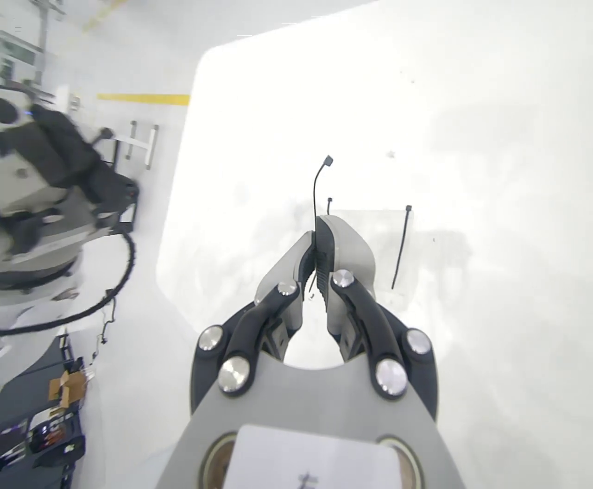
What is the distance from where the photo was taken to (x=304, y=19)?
1.22m

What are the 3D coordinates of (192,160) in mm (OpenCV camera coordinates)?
(-277, -155, 469)

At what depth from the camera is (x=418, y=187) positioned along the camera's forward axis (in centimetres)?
22.0

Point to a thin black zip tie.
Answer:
[329, 161]

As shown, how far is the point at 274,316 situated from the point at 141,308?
9.480 feet

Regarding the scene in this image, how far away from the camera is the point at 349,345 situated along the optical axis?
0.264 feet

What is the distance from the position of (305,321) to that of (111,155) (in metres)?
3.64

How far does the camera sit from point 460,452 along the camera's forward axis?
0.611ft

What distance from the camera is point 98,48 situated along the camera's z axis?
10.493ft

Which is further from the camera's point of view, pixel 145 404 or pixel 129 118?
pixel 129 118

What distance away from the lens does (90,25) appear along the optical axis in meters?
3.45

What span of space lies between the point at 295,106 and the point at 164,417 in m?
2.71

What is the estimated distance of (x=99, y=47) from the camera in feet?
10.45

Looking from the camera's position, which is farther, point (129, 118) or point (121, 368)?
point (129, 118)

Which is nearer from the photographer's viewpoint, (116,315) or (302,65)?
(302,65)

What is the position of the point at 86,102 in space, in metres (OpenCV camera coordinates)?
(-3.687, -2.051, 3.322)

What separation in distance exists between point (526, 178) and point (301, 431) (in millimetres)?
242

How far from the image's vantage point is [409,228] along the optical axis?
0.727 feet
